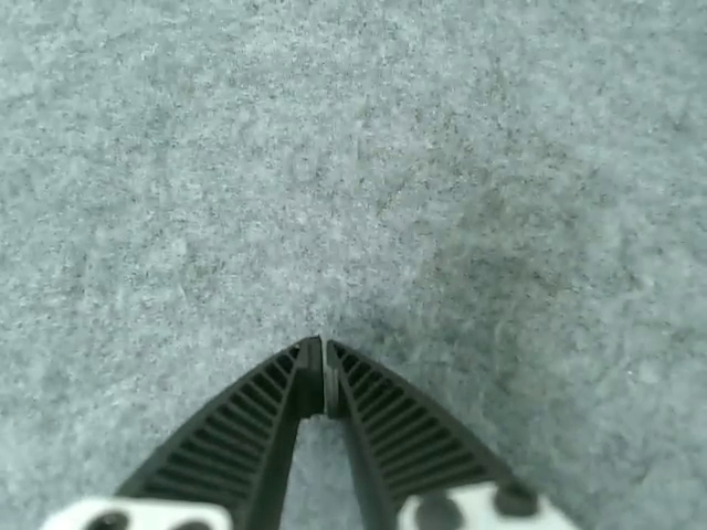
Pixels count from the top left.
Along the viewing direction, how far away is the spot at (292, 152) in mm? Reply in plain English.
The camera's distance to the spot at (292, 152) comes out to 186 mm.
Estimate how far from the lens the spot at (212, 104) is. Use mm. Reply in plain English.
The z-distance from the camera to the spot at (212, 104) is 192 mm.
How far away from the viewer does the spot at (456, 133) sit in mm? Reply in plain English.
Relative to the camera, the spot at (456, 133) sits at a depth of 190 mm.
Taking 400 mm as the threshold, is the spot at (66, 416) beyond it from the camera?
no
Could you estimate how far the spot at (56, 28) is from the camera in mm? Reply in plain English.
The camera is separated from the spot at (56, 28) by 203 mm.
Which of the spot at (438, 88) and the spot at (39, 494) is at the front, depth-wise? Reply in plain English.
Between the spot at (438, 88) and the spot at (39, 494), the lens is nearest to the spot at (39, 494).
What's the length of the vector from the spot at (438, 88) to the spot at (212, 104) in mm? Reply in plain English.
As the crow flies, the spot at (438, 88) to the spot at (212, 104) is 88 mm.
